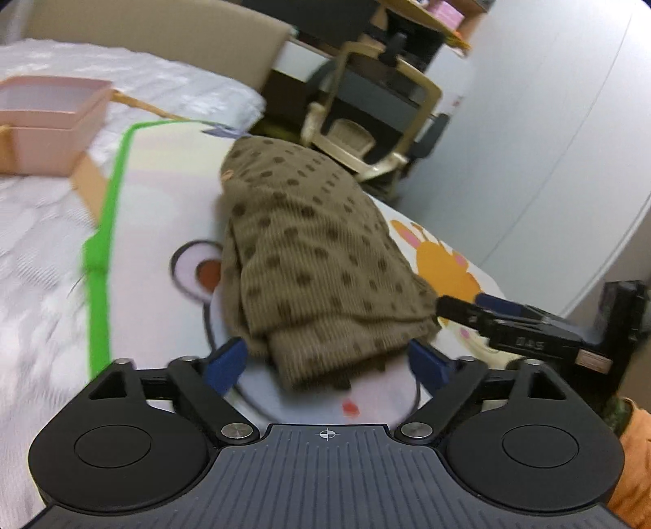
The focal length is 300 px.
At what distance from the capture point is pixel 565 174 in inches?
29.37

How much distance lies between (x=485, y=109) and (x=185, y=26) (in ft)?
4.557

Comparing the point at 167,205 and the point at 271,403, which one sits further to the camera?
the point at 167,205

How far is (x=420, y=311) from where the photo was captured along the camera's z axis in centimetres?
23.5

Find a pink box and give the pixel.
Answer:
(53,122)

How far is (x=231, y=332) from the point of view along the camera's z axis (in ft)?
0.578

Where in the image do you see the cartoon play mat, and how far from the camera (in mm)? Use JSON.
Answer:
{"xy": [163, 212], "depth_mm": 237}

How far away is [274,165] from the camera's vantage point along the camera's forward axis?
0.765ft

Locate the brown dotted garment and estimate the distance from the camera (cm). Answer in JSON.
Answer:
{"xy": [309, 261], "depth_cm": 18.1}

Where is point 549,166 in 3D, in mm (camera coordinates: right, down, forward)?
(781, -363, 813)

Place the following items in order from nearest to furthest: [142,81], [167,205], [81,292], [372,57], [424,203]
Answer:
1. [81,292]
2. [167,205]
3. [142,81]
4. [372,57]
5. [424,203]

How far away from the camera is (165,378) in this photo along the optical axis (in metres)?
0.082

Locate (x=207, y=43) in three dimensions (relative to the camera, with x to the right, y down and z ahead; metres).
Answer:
(-0.489, -0.929, 0.926)

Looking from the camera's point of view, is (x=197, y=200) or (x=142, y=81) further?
(x=142, y=81)

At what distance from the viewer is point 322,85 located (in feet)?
3.809

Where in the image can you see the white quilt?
(37, 261)

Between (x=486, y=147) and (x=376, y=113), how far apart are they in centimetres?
52.5

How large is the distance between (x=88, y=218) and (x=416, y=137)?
1.180 metres

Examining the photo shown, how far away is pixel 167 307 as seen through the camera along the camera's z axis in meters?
0.171

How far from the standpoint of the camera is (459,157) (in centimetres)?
127.2

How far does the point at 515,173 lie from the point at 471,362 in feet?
3.813
